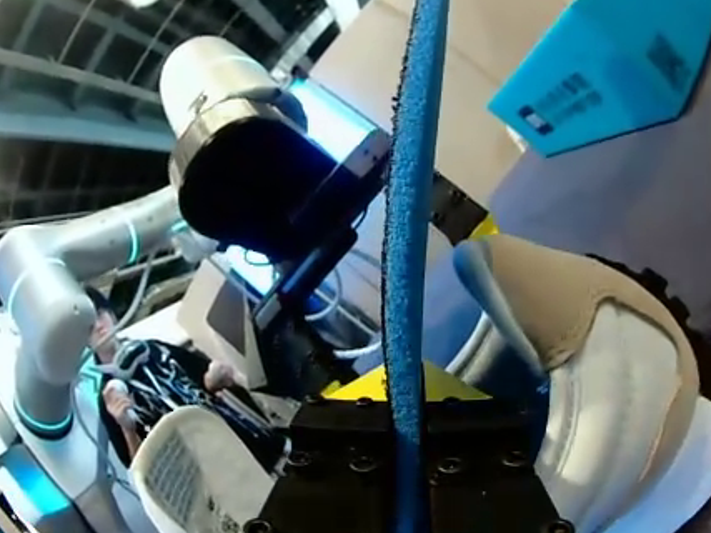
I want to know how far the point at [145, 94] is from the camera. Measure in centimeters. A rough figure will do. 420
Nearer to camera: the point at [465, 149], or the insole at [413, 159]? insole at [413, 159]
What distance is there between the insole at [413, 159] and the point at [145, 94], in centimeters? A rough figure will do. 586
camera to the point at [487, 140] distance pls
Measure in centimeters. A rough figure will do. 177
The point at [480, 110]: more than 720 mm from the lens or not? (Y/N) Y.
